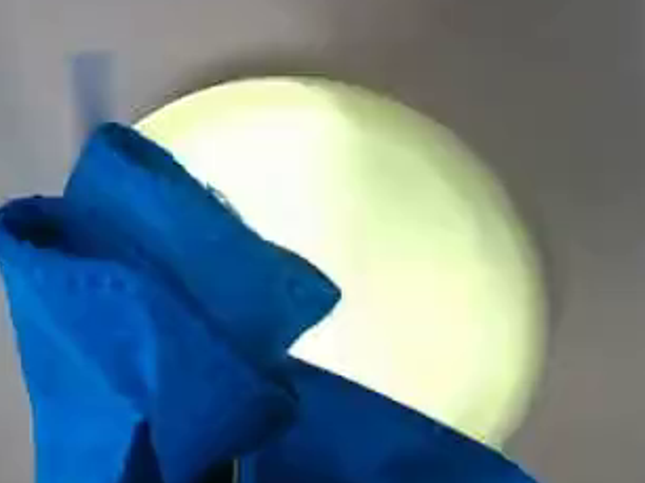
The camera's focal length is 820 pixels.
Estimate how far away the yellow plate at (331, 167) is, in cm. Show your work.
Physical span ≈ 16.5 cm
Edges: (266, 78), (510, 432)
Span in the image = √((510 - 266)² + (432 - 78)²) = 430 px
Depth = focal length × physical span / span in the image = 820 × 16.5 / 430 = 31.5 cm
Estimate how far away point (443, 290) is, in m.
0.308
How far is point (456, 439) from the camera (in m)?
0.164
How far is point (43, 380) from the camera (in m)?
0.145
